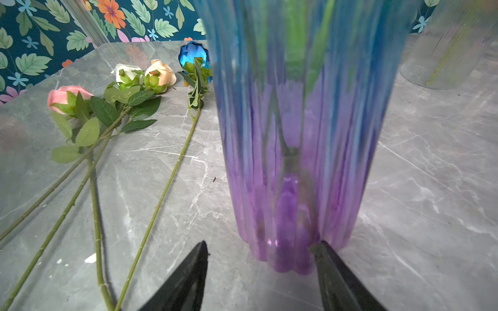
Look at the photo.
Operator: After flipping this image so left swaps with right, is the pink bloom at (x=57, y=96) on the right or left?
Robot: right
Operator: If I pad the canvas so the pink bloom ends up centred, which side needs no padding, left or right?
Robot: right
